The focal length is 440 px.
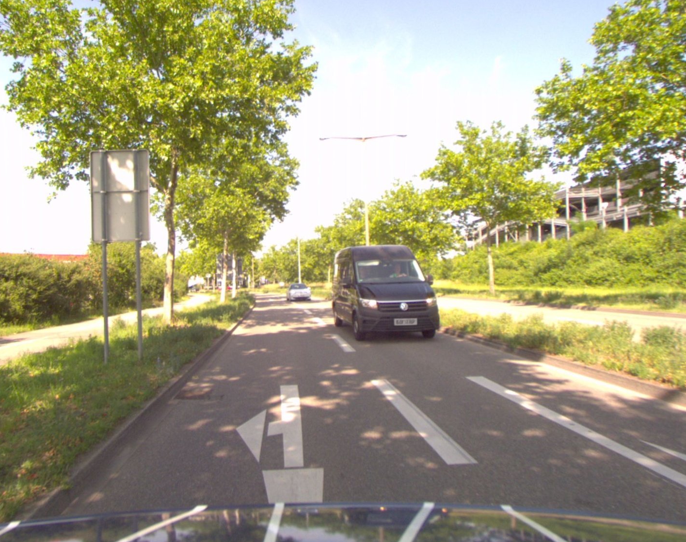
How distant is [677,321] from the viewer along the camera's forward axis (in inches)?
611

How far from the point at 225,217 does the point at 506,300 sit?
54.7ft

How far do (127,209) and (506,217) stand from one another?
2677 centimetres

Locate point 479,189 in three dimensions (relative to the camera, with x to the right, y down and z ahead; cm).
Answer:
(828, -515, 2976)

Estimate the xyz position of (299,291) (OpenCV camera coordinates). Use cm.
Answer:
(-412, 177, 3854)

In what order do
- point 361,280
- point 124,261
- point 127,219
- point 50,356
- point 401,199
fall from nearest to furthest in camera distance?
point 127,219 < point 50,356 < point 361,280 < point 124,261 < point 401,199

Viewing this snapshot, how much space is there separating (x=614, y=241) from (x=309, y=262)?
4550 cm

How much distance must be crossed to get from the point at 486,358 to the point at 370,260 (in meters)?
5.01

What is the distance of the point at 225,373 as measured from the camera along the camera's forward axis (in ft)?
26.7

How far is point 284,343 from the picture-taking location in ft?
39.6

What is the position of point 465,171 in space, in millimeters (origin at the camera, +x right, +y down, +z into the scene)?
(7381, -6270, 29527)

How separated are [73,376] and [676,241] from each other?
134ft

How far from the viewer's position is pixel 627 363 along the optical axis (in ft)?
23.9

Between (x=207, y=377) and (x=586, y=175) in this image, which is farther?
(x=586, y=175)

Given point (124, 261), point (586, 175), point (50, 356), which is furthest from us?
point (124, 261)

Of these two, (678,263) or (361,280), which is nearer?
(361,280)

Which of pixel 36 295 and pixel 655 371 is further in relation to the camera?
pixel 36 295

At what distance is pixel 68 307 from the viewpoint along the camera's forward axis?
19828 millimetres

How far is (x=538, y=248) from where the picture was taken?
206 feet

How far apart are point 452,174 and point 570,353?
26.3 m

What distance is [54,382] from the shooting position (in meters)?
6.88

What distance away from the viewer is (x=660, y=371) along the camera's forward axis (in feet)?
21.4

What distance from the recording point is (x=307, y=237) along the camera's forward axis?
76.6 m
